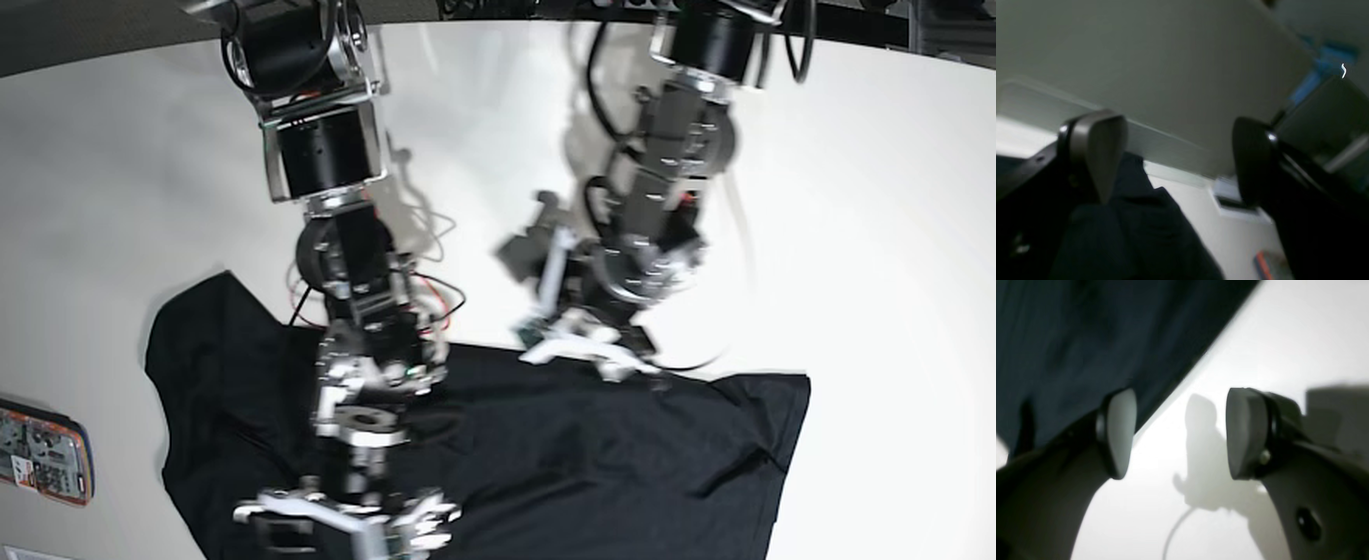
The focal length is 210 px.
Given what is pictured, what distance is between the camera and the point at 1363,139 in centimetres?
105.2

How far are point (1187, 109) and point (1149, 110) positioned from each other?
9.4 cm

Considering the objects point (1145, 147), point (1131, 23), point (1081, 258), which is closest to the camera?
point (1081, 258)

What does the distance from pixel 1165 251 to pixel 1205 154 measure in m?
0.30

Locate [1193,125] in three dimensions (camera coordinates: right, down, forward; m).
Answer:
(0.027, -0.038, 0.547)

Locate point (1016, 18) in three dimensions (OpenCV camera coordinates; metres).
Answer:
(-0.277, -0.202, 0.337)

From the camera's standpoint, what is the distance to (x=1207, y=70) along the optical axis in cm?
48.0

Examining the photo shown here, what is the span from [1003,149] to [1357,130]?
4.385 feet

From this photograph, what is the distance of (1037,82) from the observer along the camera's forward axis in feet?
1.30

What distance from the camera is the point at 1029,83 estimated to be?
392 millimetres

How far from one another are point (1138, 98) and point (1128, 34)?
5.08 inches

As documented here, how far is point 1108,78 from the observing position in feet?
1.41

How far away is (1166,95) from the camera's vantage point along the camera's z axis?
48.6 cm

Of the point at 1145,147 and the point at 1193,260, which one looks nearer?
the point at 1193,260

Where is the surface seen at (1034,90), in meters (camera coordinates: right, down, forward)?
(-0.290, -0.097, 0.400)

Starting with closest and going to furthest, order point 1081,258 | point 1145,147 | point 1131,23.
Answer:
point 1081,258 < point 1131,23 < point 1145,147

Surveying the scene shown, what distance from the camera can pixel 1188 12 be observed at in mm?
406

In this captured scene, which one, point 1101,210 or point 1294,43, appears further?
point 1294,43

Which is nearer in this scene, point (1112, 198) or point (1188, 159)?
point (1112, 198)

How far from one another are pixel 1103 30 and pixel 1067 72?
10.6 centimetres

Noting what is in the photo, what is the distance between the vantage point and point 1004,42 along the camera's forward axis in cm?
34.9

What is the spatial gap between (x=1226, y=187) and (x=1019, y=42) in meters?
0.57

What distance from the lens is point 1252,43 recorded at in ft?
1.55
